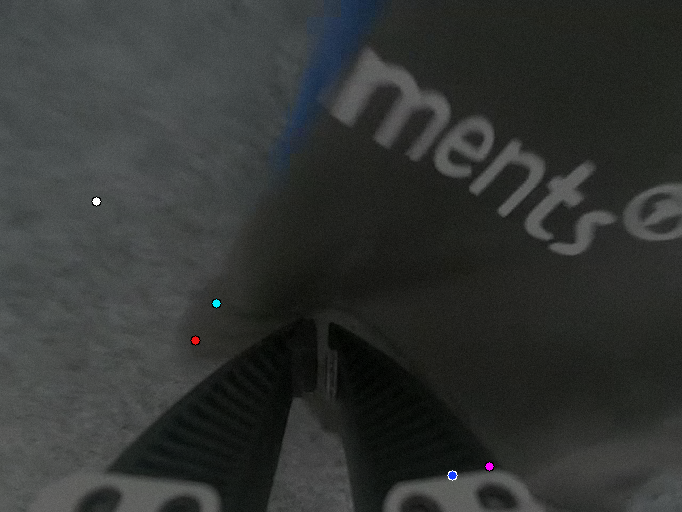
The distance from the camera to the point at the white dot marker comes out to six inches.
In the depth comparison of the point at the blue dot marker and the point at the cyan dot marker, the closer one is the point at the blue dot marker.
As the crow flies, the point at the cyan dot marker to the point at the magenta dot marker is four inches.
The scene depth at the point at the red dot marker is seven inches.
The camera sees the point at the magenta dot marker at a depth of three inches.
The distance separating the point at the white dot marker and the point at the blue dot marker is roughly five inches.
